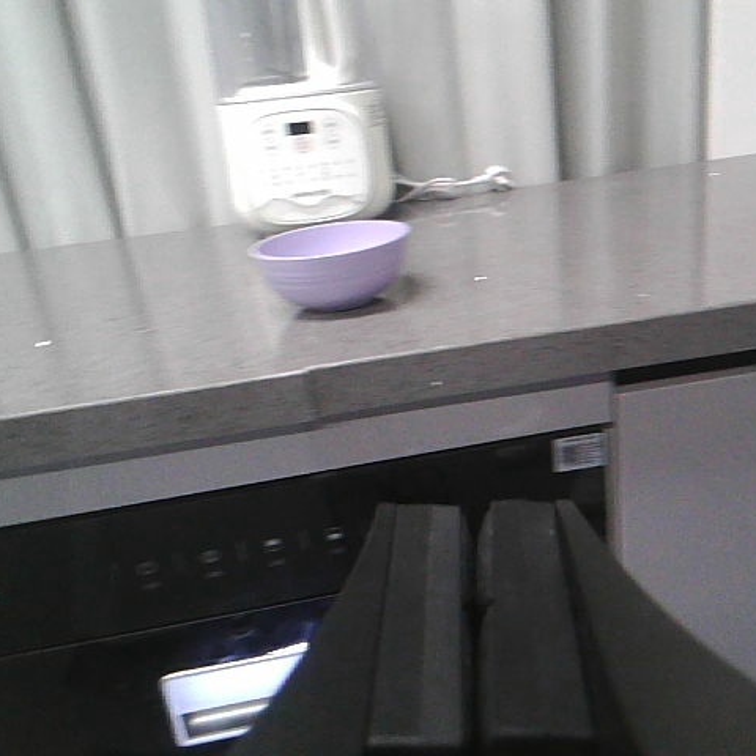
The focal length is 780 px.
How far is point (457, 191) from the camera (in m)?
1.134
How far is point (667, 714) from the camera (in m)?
0.067
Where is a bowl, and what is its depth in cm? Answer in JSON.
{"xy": [328, 268], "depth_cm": 62.1}
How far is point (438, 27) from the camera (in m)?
1.098
